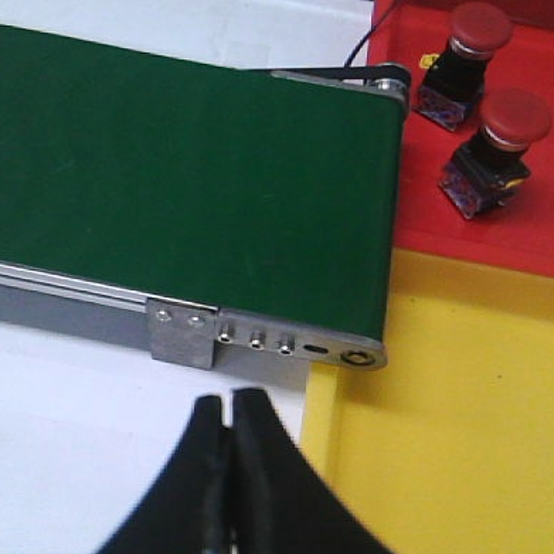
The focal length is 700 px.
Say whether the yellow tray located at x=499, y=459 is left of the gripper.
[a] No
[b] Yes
[a] No
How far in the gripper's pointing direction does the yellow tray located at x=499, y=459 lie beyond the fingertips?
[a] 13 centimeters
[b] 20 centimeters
[b] 20 centimeters
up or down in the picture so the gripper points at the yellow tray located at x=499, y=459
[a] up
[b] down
[b] down
